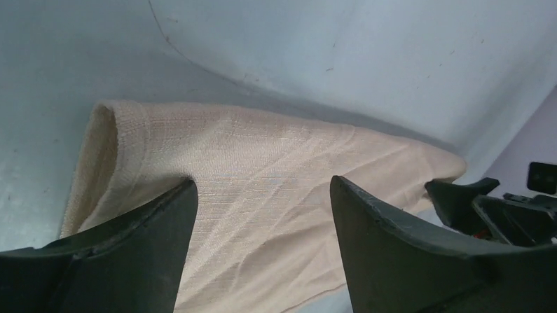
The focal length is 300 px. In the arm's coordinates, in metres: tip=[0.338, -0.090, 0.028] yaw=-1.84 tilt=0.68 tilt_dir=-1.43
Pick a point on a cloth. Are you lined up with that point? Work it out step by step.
Cloth: pixel (260, 158)
Where the gripper would land, going straight down: (241, 166)
Offset right in the image ≈ 0.012 m
Offset up in the image ≈ 0.000 m
Image right, in the arm's axes = (cos(yaw), sin(yaw)) = (cos(-1.84), sin(-1.84)) = (-0.266, -0.964)
Image up, in the arm's axes = (-sin(yaw), cos(yaw)) = (0.964, -0.266)
Move = offset right × image right + offset up × image up = 0.012 × (-0.266, -0.964) + 0.000 × (0.964, -0.266) = (-0.003, -0.012) m
New position = tip + move = (0.338, -0.090) + (-0.003, -0.012) = (0.335, -0.102) m
Length of the move = √((-0.003)² + (-0.012)²) = 0.012 m
Lined up (within 0.02 m)? 0.012 < 0.02, so yes
